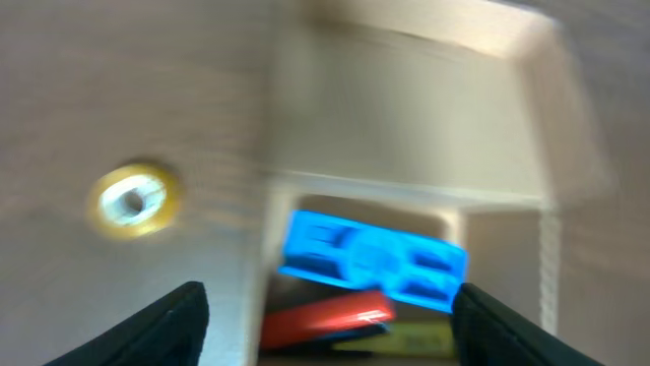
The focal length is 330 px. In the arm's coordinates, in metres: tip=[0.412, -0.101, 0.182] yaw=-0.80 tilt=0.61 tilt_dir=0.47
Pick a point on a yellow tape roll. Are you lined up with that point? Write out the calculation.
Yellow tape roll: at (134, 198)
Where the gripper would land if lowered straight down: (282, 252)
Offset right in the picture ≈ -0.118 m
Offset up in the picture ≈ 0.041 m
Picture right, in the arm's axes = (cos(yaw), sin(yaw)) = (cos(-0.80), sin(-0.80)) = (0.697, -0.717)
Picture up, in the arm's axes = (-sin(yaw), cos(yaw)) = (0.717, 0.697)
Move = offset right · picture right + offset up · picture up = -0.118 · (0.697, -0.717) + 0.041 · (0.717, 0.697) = (-0.053, 0.113) m
Goal = tip + move = (0.412, -0.101) + (-0.053, 0.113) = (0.359, 0.012) m
Distance to move = √((-0.053)² + 0.113²) = 0.125 m
Lined up (within 0.02 m)? 0.125 ≥ 0.02, so no
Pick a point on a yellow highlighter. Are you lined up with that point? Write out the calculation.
Yellow highlighter: at (413, 340)
Where the gripper would land if lowered straight down: (282, 252)
Offset right in the picture ≈ 0.111 m
Offset up in the picture ≈ -0.073 m
Picture right, in the arm's axes = (cos(yaw), sin(yaw)) = (cos(-0.80), sin(-0.80)) = (0.697, -0.717)
Picture up, in the arm's axes = (-sin(yaw), cos(yaw)) = (0.717, 0.697)
Move = offset right · picture right + offset up · picture up = 0.111 · (0.697, -0.717) + (-0.073) · (0.717, 0.697) = (0.025, -0.130) m
Goal = tip + move = (0.412, -0.101) + (0.025, -0.130) = (0.437, -0.231) m
Distance to move = √(0.025² + (-0.130)²) = 0.132 m
Lined up (within 0.02 m)? 0.132 ≥ 0.02, so no
